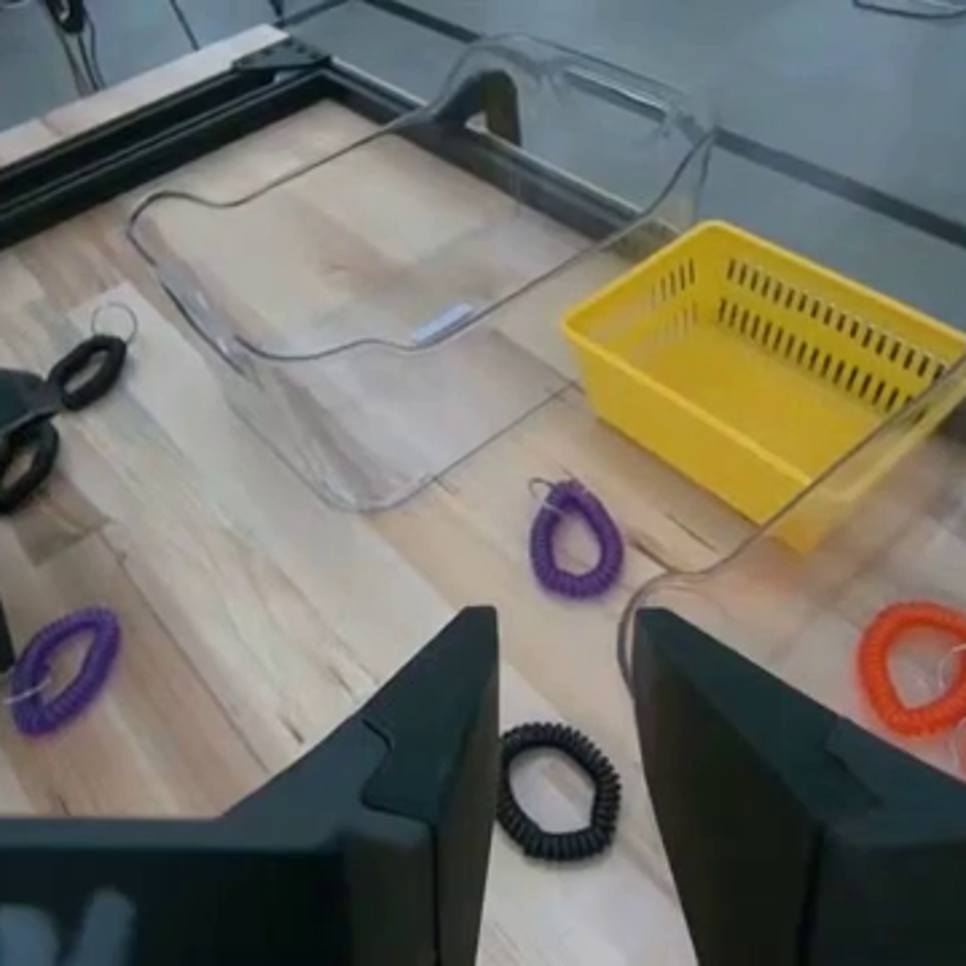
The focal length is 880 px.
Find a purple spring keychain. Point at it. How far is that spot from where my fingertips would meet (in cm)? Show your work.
Where the fingertips would meet: pixel (569, 637), depth ≈ 10.9 cm
Purple spring keychain: pixel (567, 500), depth ≈ 39.6 cm
Ahead = object depth − fingertip depth = 39.6 − 10.9 = 28.7 cm
Right of the fingertips ≈ 2.7 cm
Down from the fingertips ≈ -1.3 cm
Straight-line distance = √(ahead² + right² + down²) = √(28.7² + 2.7² + (-1.3)²) = 28.9 cm
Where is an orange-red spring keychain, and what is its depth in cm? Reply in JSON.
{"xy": [937, 715], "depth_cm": 30.8}
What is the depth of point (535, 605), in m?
0.365
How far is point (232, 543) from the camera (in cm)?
40.4
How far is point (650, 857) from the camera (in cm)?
29.4
